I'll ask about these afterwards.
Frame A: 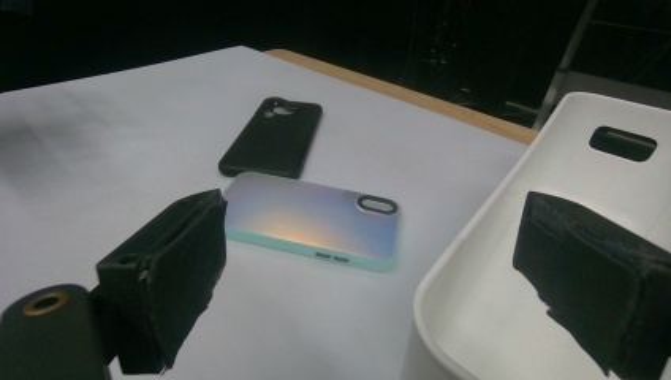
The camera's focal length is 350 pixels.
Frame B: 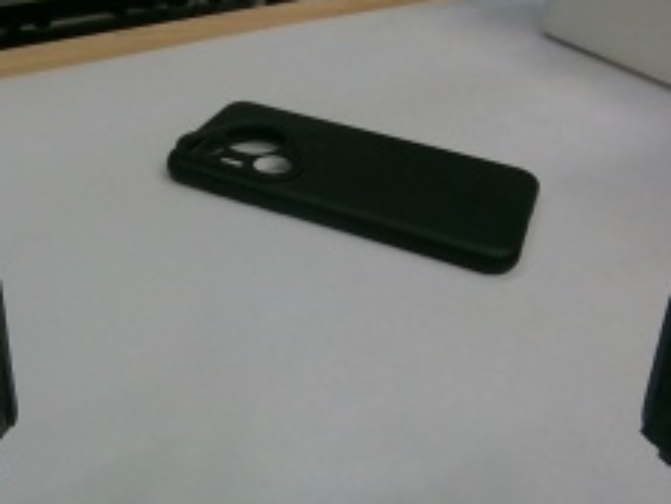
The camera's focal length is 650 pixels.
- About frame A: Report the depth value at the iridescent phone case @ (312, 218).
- approx. 0.275 m
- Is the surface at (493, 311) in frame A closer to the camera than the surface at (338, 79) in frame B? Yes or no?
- yes
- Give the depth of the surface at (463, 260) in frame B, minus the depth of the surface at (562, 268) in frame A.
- 0.192 m
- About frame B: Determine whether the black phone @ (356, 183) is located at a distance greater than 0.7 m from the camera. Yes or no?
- no
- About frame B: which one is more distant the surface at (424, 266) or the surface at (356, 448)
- the surface at (424, 266)
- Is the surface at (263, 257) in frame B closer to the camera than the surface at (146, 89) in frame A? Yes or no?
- yes
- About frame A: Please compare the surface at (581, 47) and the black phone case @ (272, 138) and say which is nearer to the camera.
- the black phone case @ (272, 138)
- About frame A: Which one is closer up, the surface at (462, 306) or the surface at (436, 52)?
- the surface at (462, 306)
